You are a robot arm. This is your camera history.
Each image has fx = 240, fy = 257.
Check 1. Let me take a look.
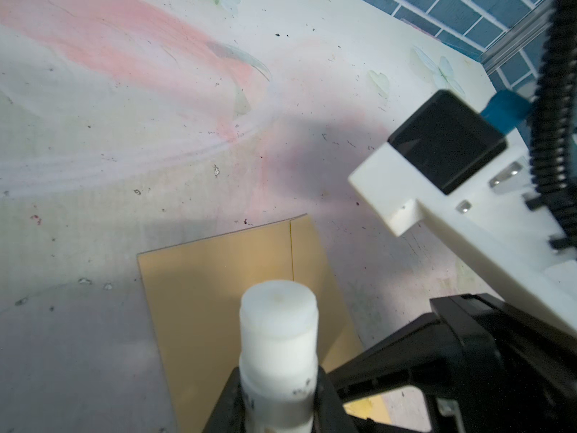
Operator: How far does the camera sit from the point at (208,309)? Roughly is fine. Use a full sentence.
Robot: The camera's distance to the point at (208,309) comes out to 121 mm.
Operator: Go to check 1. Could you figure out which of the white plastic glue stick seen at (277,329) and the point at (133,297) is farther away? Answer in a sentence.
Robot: Between the white plastic glue stick seen at (277,329) and the point at (133,297), the greater distance from the camera belongs to the point at (133,297).
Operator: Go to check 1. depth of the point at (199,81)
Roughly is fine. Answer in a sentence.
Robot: The estimated depth of the point at (199,81) from the camera is 181 mm.
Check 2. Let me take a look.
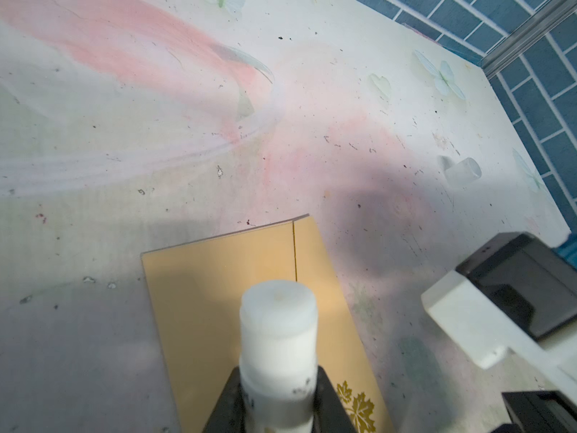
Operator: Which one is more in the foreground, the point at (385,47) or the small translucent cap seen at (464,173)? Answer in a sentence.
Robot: Comparing how far the point at (385,47) and the small translucent cap seen at (464,173) are from the camera, the nearer is the small translucent cap seen at (464,173).
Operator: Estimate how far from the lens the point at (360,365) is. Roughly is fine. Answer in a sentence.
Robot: The distance between the lens and the point at (360,365) is 148 mm.
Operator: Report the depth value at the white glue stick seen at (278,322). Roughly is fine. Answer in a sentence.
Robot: From the look of it, the white glue stick seen at (278,322) is 62 mm from the camera.
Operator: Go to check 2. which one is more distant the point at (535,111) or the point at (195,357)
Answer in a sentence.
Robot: Between the point at (195,357) and the point at (535,111), the one that lies farther from the camera is the point at (535,111).
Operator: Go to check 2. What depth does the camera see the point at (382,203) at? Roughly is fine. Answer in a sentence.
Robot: The distance from the camera to the point at (382,203) is 227 mm.
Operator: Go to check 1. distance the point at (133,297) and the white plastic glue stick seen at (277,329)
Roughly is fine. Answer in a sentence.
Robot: The 3D distance between the point at (133,297) and the white plastic glue stick seen at (277,329) comes to 86 mm.
